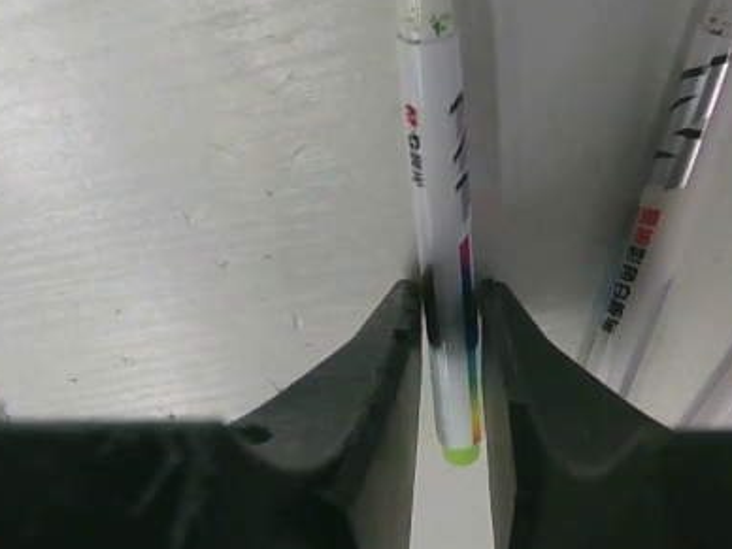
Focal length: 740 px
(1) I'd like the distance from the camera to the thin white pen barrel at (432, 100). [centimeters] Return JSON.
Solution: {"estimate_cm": 12.0}
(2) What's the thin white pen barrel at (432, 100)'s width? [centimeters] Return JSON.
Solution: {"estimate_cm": 1.0}
